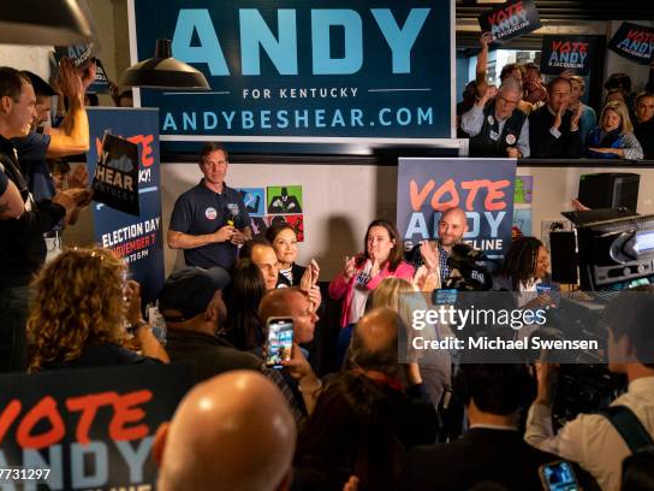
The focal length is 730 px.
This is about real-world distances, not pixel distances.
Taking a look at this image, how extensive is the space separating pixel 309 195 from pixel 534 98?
150 inches

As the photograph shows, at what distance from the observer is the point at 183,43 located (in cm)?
507

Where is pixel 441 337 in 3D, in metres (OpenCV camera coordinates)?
(0.55, 0.44, 3.55)

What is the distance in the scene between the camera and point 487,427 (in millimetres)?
2036

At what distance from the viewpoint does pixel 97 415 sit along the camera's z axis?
5.68 feet

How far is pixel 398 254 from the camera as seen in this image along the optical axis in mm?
4478

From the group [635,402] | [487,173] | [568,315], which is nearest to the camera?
[635,402]

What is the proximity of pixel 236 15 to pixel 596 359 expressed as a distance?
3347mm

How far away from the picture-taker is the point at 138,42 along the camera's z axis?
5.09 m

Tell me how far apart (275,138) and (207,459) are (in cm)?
432

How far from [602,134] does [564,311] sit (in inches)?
124

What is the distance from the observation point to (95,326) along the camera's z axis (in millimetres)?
2079

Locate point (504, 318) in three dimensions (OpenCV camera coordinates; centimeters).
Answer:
(98, 40, 407)

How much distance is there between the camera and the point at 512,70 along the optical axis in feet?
23.6

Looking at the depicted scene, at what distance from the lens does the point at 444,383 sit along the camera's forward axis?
3.12m

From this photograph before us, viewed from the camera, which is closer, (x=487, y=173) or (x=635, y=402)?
(x=635, y=402)

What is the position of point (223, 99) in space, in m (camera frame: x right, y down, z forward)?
(-0.73, -1.02, 5.15)

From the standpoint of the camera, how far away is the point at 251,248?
4159mm

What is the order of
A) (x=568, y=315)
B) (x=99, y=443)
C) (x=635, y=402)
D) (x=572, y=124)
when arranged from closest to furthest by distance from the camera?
1. (x=99, y=443)
2. (x=635, y=402)
3. (x=568, y=315)
4. (x=572, y=124)

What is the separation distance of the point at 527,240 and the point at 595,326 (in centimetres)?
148

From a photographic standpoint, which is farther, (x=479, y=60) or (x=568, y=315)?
(x=479, y=60)

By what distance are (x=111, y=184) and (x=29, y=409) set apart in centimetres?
221
